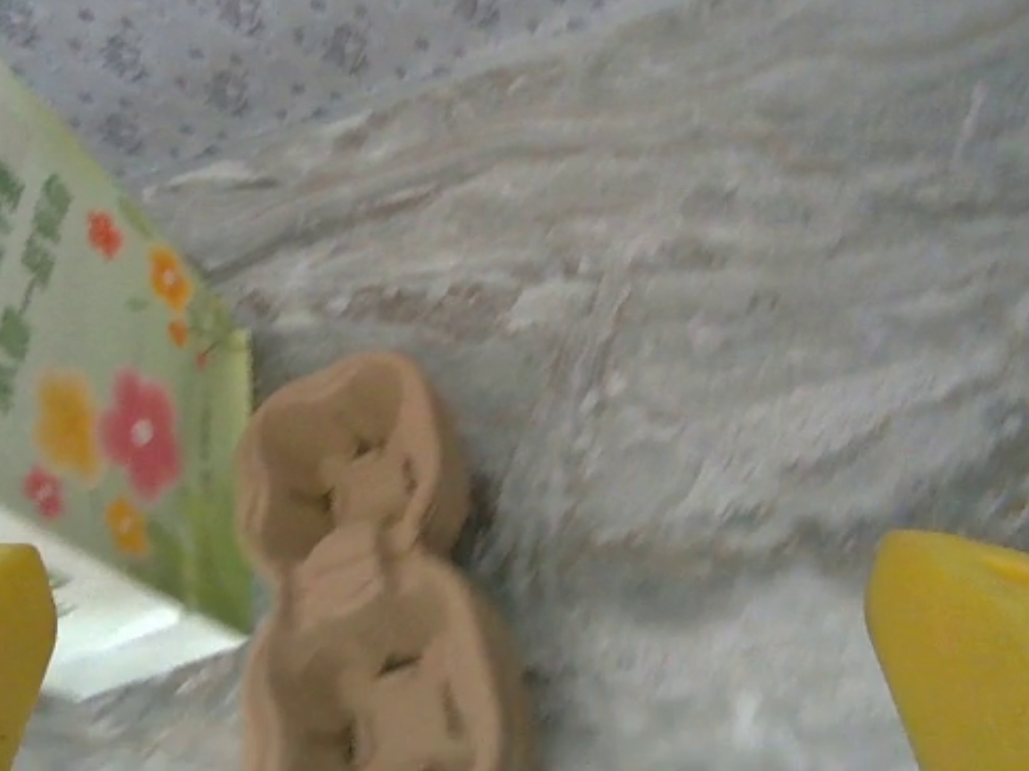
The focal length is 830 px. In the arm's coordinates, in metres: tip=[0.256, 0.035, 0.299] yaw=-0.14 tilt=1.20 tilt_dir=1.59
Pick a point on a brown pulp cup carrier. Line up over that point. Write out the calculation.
Brown pulp cup carrier: at (380, 667)
Going straight down, the gripper lands: below the picture
Offset right in the picture ≈ -0.146 m
Offset up in the picture ≈ 0.071 m
Picture right, in the arm's axes = (cos(yaw), sin(yaw)) = (cos(-0.14), sin(-0.14)) = (0.990, -0.140)
Picture up, in the arm's axes = (-sin(yaw), cos(yaw)) = (0.140, 0.990)
Move = offset right × picture right + offset up × picture up = -0.146 × (0.990, -0.140) + 0.071 × (0.140, 0.990) = (-0.135, 0.091) m
Target = tip + move = (0.256, 0.035) + (-0.135, 0.091) = (0.121, 0.126) m
Distance to move = √((-0.135)² + 0.091²) = 0.163 m
Already lined up (within 0.02 m)? 0.163 ≥ 0.02, so no
